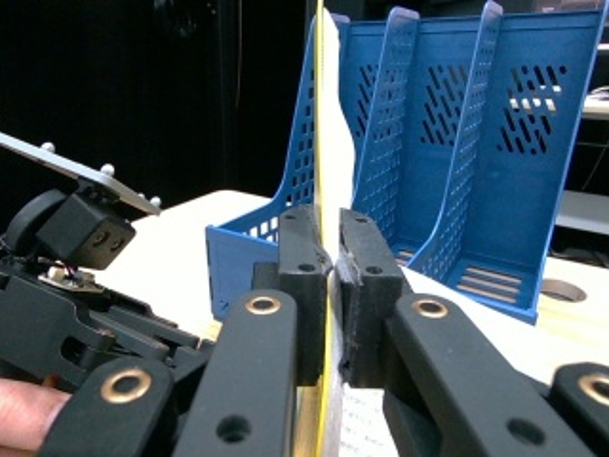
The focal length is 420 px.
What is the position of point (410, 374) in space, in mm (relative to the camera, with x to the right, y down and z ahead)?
(18, 25, 70)

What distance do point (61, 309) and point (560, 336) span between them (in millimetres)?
393

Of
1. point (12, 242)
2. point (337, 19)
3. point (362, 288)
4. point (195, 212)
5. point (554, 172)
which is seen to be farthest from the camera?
point (195, 212)

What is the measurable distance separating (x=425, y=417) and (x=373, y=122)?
1.216ft

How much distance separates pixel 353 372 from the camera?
83mm

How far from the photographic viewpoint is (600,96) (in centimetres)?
131.4

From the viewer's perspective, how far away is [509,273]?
477mm

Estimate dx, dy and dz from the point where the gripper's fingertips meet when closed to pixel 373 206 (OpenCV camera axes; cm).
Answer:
(7.0, -3.0, 34.0)

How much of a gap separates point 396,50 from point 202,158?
1.191 m

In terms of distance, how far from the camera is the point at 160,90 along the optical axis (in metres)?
1.289

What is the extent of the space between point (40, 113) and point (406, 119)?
0.928 m

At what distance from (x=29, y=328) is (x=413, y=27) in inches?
17.71

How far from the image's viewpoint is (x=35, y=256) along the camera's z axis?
0.181 metres

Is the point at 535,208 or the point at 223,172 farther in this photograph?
the point at 223,172

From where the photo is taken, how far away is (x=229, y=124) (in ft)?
5.043

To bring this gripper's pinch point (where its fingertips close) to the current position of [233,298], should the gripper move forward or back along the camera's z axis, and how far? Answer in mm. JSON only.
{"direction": "forward", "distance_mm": 251}

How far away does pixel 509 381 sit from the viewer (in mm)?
56

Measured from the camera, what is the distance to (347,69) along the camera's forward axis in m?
0.508

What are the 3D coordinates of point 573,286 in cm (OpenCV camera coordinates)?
(29.1, 6.3, 45.6)

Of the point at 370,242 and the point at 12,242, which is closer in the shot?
the point at 370,242

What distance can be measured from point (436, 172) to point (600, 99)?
115.2 cm

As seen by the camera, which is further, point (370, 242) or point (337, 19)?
point (337, 19)

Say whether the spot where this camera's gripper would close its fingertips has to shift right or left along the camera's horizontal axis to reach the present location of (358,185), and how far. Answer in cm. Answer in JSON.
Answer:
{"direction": "right", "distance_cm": 4.8}

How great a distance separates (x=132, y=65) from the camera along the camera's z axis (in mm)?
1183

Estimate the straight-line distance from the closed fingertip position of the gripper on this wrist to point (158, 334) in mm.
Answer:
132

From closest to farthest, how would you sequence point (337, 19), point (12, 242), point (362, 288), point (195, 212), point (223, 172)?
point (362, 288), point (12, 242), point (337, 19), point (195, 212), point (223, 172)

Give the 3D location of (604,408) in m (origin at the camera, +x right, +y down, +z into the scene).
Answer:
(0.037, 0.022, 0.052)
